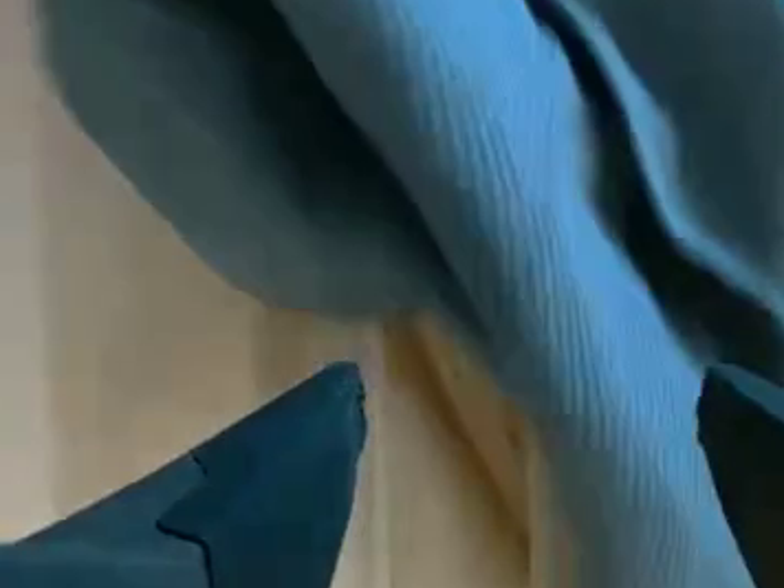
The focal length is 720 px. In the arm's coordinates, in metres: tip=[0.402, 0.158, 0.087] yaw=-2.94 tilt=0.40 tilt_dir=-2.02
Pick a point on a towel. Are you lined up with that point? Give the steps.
Towel: at (512, 172)
Going straight down, the gripper lands at: (428, 327)
Error right in the image ≈ 0.008 m
Error up in the image ≈ 0.041 m
Image right, in the arm's axes = (cos(yaw), sin(yaw)) = (cos(-2.94), sin(-2.94)) = (-0.980, -0.200)
Image up, in the arm's axes = (-sin(yaw), cos(yaw)) = (0.200, -0.980)
Move = error right · image right + error up · image up = 0.008 · (-0.980, -0.200) + 0.041 · (0.200, -0.980) = (0.000, -0.042) m
Goal = tip + move = (0.402, 0.158) + (0.000, -0.042) = (0.402, 0.116) m
Distance to move = √(0.000² + (-0.042)²) = 0.042 m
Lined up (within 0.02 m)? 0.042 ≥ 0.02, so no
